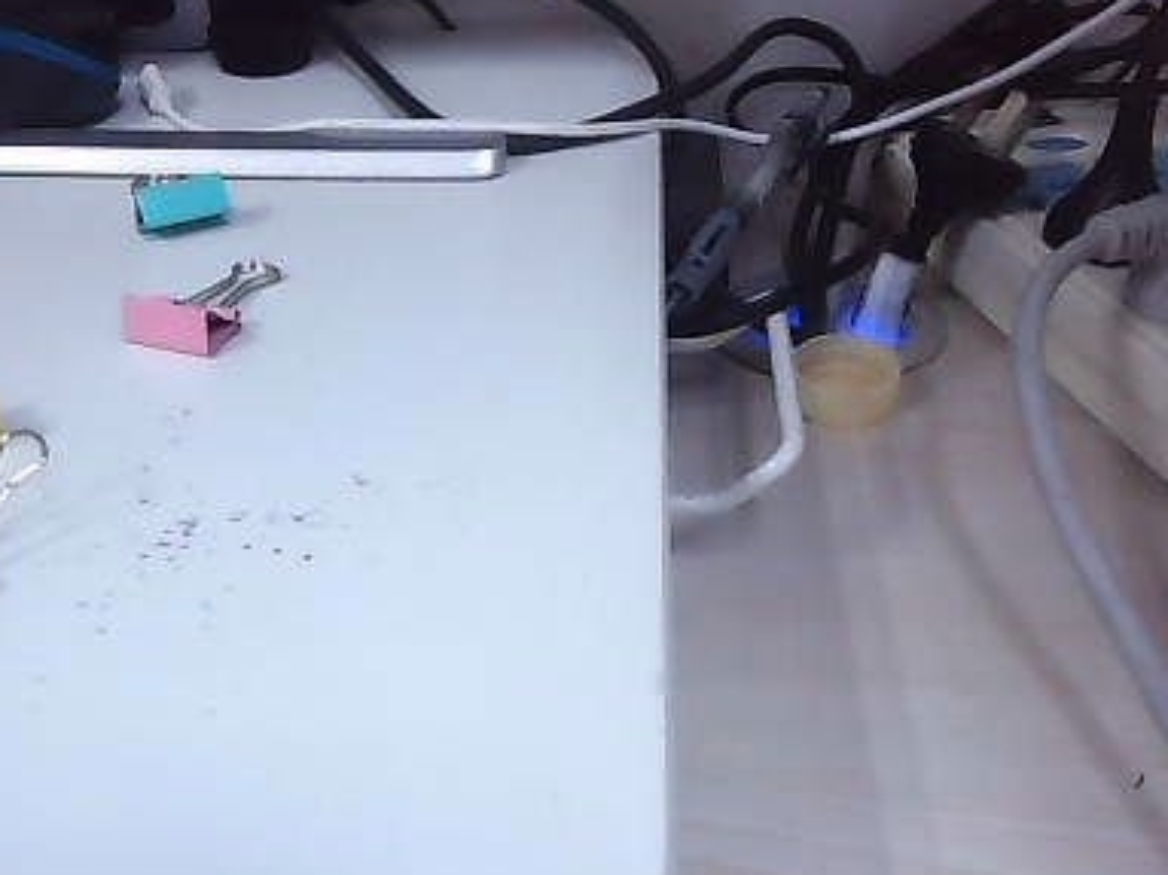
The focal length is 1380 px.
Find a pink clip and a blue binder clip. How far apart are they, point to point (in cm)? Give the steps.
Pink clip: at (190, 324), depth ≈ 34.2 cm
Blue binder clip: at (172, 202), depth ≈ 39.9 cm
Offset in the image plane ≈ 4.8 cm
Depth offset = 39.9 - 34.2 = 5.7 cm
Distance = √(offset in the image plane² + depth offset²) = √(4.8² + 5.7²) = 7.5 cm
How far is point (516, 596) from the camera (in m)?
0.26
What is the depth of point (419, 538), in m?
0.28
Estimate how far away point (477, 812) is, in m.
0.22
